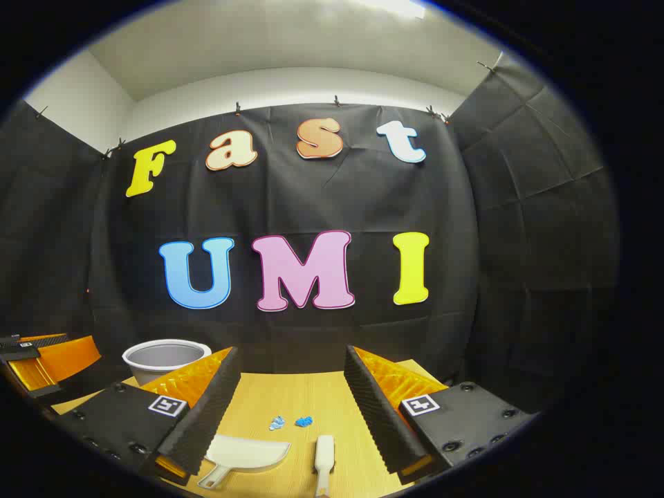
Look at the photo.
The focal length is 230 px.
how far apart point <449, 283> and point <137, 346>
Report lengths in mm. A rough figure will do.
1165 mm

camera to point <232, 259> distance pls
Report lengths in mm. A rough figure will do.
771 mm

How far does point <439, 232> lie from the point of view of this shot? Report lengths in mm. A rough figure will do.
911 mm

please estimate depth for point <137, 346>
Report lengths in mm. A rough figure will do.
344 mm

